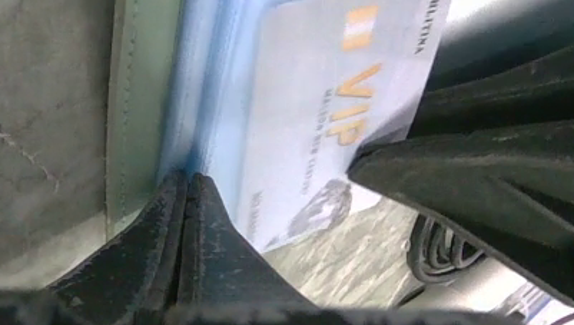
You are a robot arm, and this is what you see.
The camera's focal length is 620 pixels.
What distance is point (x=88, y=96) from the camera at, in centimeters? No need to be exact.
12 cm
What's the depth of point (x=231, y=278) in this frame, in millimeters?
85 mm
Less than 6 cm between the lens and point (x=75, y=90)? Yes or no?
no
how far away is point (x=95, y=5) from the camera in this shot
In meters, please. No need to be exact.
0.11 m
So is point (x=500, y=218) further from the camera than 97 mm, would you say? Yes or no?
yes
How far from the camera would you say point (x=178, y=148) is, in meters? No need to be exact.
0.14 m
